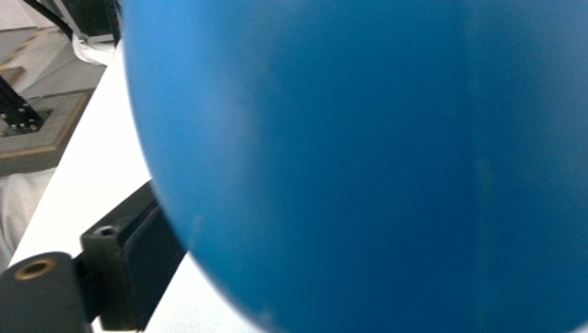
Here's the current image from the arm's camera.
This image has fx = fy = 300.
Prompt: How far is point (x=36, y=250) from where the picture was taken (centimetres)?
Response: 19.6 centimetres

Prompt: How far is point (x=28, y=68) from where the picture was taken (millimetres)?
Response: 1819 millimetres

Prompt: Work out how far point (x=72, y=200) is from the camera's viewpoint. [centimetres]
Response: 22.2 centimetres

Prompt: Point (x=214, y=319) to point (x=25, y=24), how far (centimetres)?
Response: 326.3 centimetres

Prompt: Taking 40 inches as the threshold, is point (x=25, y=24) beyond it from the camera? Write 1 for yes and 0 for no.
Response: 1

